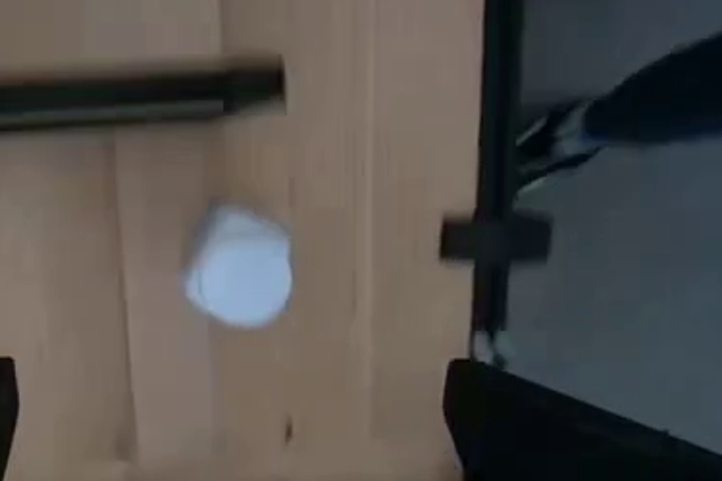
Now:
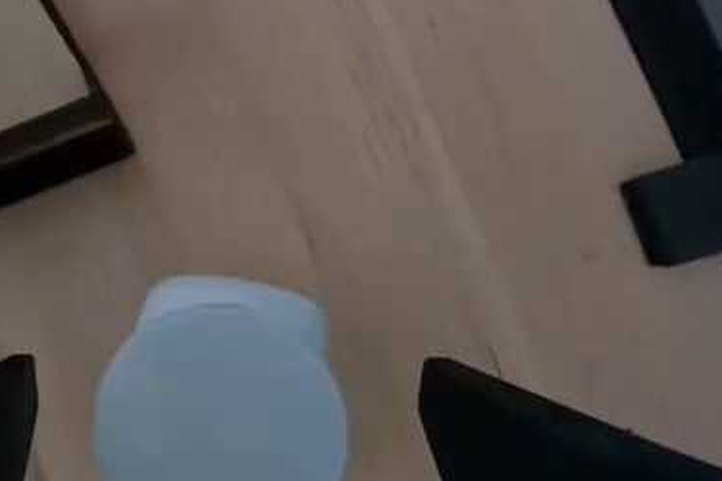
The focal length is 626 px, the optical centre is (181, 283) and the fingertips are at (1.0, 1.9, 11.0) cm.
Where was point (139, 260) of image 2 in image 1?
[206, 181]
